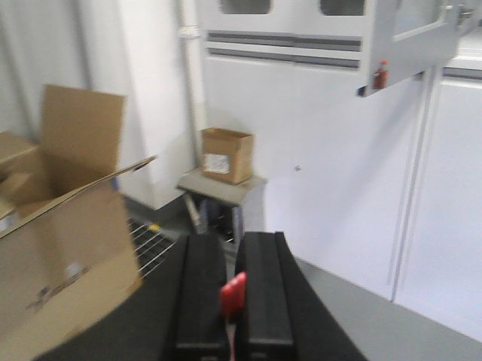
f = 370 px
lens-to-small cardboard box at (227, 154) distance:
148.8 centimeters
